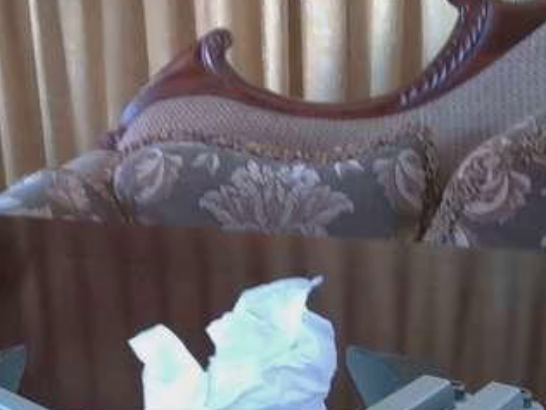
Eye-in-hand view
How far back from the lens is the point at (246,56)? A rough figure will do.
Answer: ~222 centimeters.
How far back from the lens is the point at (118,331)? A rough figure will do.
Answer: ~35 centimeters.
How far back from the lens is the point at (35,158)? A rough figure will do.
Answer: ~251 centimeters.
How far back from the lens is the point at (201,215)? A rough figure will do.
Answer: ~144 centimeters.
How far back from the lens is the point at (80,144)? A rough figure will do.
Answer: ~245 centimeters.
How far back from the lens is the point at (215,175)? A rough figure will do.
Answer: ~147 centimeters.
